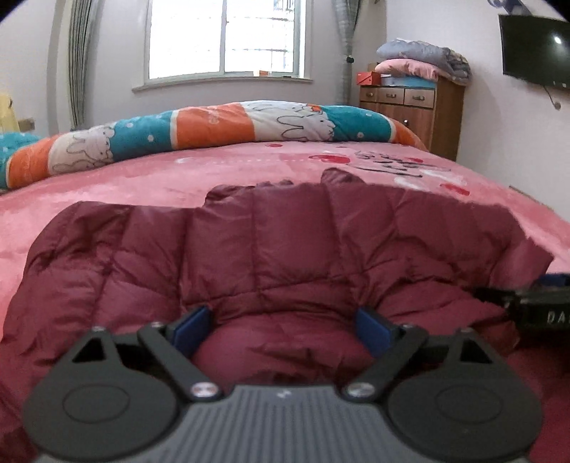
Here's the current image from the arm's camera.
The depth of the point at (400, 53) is 116.5 cm.
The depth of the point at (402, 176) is 43.0 cm.
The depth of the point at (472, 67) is 100.9 cm.
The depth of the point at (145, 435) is 4.2 cm.
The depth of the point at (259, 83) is 176.9 cm.
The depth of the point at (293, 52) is 176.8 cm.
